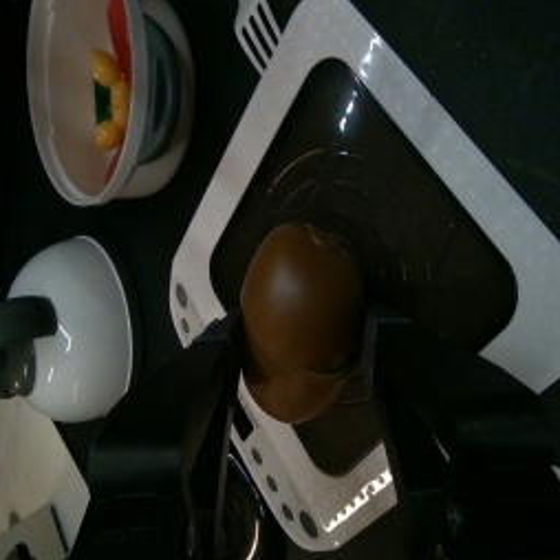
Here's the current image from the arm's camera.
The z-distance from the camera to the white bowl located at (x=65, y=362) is 24.8 centimetres.
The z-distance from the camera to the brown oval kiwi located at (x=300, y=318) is 11.5 centimetres.
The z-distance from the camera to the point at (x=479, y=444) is 7.0 centimetres.
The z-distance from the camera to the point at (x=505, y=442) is 7.1 centimetres.
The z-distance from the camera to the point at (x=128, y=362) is 26.8 centimetres.
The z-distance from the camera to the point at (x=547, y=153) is 13.4 centimetres.
